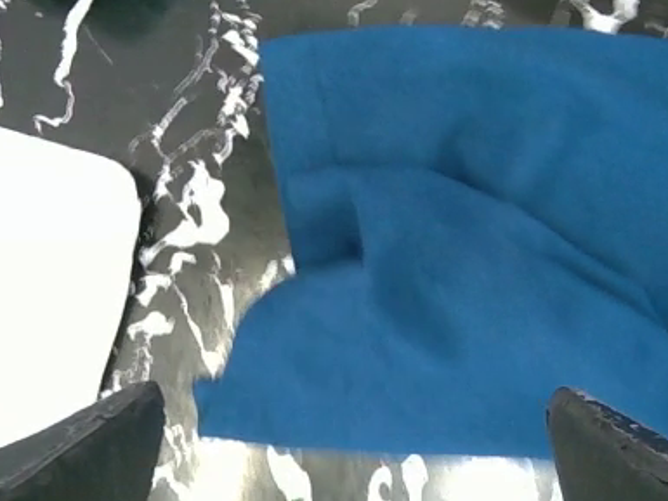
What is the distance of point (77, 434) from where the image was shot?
10.9 cm

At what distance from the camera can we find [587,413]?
0.407 ft

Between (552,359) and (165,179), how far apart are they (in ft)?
0.676

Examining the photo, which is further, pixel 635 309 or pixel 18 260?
pixel 18 260

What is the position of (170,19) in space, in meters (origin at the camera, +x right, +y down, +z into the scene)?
(-0.080, -0.113, 0.349)

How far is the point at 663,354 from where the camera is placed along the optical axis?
28.1 cm

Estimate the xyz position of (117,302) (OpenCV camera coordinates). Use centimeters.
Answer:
(-10.8, 2.6, 34.0)

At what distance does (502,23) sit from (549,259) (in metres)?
0.116

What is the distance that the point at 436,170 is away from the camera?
32.8 centimetres

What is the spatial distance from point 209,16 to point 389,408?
21.2cm

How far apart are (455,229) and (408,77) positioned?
0.082 metres

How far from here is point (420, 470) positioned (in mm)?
325

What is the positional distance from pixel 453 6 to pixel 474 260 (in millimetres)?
126

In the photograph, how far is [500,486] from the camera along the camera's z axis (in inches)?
12.60

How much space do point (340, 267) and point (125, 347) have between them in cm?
12.1

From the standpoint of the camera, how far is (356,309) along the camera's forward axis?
1.024ft

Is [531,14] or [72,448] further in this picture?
[531,14]

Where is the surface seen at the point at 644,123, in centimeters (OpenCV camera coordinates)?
(14.5, -5.9, 31.6)

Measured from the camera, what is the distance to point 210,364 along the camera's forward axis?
340mm

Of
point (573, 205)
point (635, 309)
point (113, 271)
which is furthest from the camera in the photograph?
point (113, 271)

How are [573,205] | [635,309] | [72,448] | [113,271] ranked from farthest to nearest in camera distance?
[113,271], [573,205], [635,309], [72,448]

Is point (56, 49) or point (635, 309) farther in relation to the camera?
point (56, 49)

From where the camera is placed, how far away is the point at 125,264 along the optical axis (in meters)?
0.339
